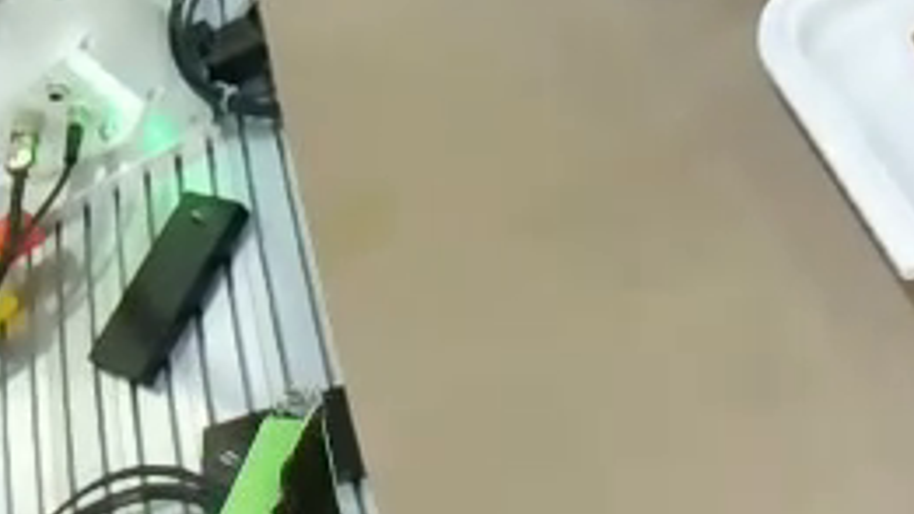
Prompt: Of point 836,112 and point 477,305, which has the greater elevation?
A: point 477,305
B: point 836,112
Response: B

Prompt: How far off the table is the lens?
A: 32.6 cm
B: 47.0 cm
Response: B

